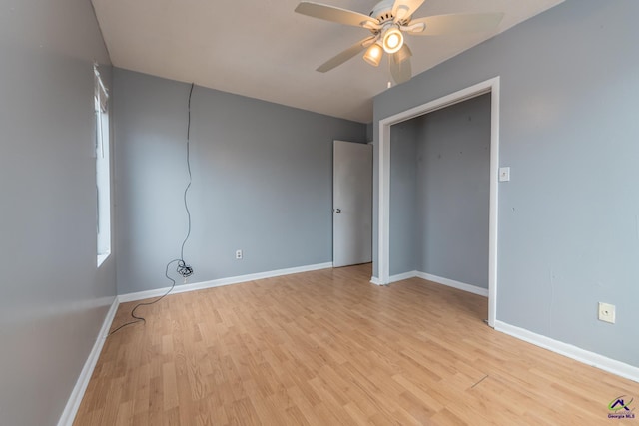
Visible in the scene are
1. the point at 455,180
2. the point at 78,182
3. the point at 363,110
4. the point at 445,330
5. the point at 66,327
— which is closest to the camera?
the point at 66,327

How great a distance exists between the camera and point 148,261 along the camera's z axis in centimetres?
286

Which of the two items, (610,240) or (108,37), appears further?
(108,37)

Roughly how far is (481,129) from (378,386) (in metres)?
2.90

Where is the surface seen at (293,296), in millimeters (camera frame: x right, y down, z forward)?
(-299, 947, 2904)

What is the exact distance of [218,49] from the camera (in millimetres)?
2338

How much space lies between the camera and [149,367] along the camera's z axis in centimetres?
166

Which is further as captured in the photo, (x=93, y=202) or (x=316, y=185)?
(x=316, y=185)

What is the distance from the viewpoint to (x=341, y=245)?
4.22m

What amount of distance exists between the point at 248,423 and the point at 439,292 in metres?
2.52

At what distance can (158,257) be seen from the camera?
2906 mm

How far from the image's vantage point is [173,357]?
1771mm

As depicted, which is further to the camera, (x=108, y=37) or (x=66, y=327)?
(x=108, y=37)

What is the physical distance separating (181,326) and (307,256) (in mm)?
2046

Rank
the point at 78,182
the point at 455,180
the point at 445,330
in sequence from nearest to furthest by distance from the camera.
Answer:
the point at 78,182 < the point at 445,330 < the point at 455,180

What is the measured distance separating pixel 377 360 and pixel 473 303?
1.56 m

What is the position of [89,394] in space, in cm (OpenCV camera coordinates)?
(-128, 101, 142)

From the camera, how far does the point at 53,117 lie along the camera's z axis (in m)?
1.17

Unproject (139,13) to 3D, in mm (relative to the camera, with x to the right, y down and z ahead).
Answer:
(-1328, -1471, 1895)

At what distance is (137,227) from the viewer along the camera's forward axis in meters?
2.81

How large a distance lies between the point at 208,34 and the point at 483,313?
11.4 ft

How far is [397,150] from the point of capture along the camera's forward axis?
3402 mm

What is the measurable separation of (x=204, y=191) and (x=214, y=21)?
1798mm
